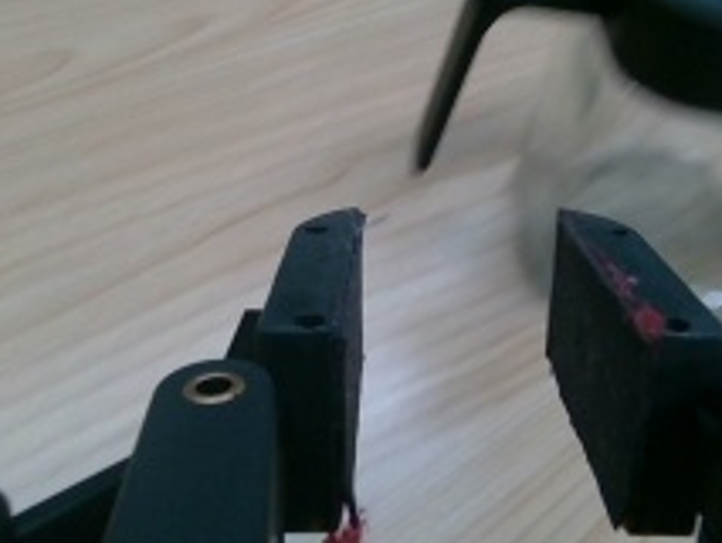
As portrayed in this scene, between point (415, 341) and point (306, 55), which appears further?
point (306, 55)

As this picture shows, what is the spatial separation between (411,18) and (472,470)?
0.597ft

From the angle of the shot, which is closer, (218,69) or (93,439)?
(93,439)

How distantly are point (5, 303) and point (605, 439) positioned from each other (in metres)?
0.145

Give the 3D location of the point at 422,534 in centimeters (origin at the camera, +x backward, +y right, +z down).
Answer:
(-14.9, 1.2, 5.2)

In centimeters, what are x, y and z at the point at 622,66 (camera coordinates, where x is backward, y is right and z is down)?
(-14.3, 5.2, -4.1)

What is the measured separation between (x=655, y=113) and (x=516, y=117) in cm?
9.8

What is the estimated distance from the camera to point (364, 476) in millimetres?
156

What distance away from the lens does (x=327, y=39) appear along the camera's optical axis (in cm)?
26.2

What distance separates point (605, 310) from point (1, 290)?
14.9cm

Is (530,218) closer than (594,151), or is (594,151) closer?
(594,151)

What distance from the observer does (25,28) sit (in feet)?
0.815

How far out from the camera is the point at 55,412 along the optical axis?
0.160 metres

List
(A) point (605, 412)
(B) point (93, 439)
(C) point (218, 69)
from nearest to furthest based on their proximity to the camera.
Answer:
(A) point (605, 412), (B) point (93, 439), (C) point (218, 69)

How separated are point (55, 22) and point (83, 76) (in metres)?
0.034

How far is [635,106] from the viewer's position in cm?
14.8

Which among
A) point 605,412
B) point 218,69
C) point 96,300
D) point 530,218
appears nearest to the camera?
point 605,412

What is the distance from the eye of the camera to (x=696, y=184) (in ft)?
0.514

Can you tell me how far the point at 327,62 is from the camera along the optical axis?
252 millimetres

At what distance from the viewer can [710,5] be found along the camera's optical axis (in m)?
0.129

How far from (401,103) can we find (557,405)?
0.116m

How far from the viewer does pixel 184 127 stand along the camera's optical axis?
22.3cm

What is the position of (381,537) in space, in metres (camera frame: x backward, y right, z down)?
(-0.148, 0.004, 0.053)
